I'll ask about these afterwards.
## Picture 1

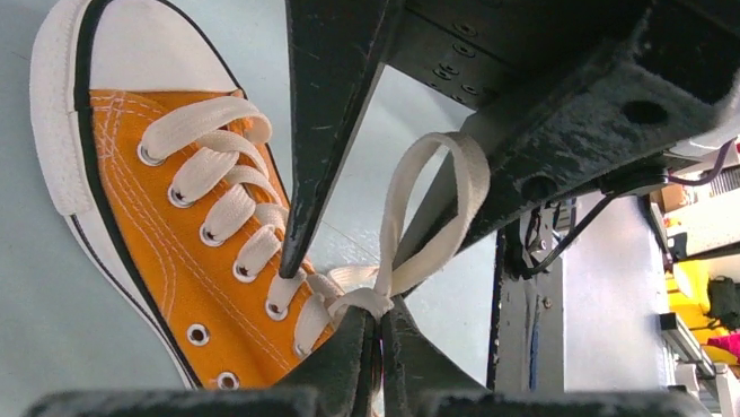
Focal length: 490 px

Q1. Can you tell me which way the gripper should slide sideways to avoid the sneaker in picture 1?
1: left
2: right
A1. 2

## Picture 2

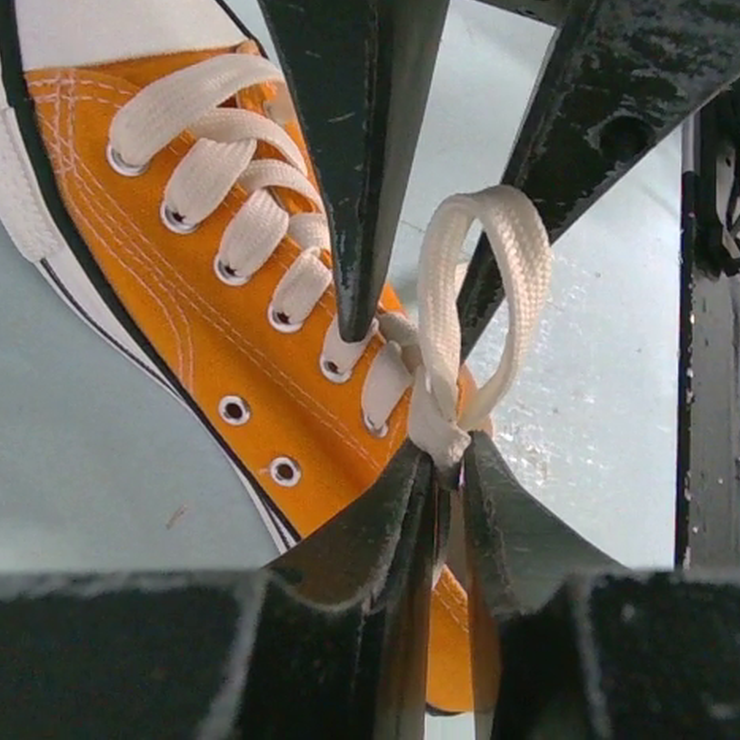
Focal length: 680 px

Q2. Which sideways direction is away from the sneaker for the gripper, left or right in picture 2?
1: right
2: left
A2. 1

